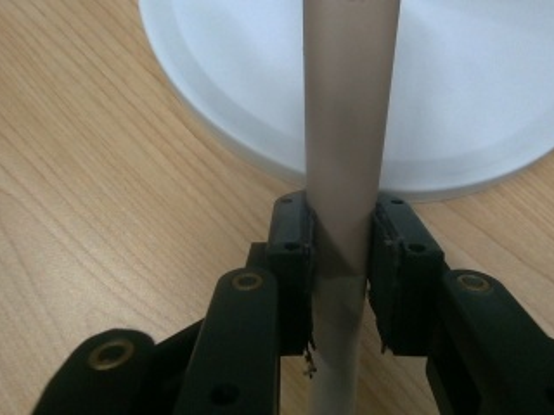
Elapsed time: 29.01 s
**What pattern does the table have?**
It has a light brown wood-grain pattern.

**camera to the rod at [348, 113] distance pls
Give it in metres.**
Depth: 0.074 meters.

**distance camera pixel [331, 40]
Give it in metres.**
It's 0.068 meters away.

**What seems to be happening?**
A gripper is holding a pale rod-like object over or near a round white object.

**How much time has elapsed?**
The elapsed time is 29.01 s.

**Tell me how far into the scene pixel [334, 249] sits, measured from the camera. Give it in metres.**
About 0.090 meters from the camera.

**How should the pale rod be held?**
Firmly, with both jaws

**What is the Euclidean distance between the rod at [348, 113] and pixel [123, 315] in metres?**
It's about 0.102 meters.

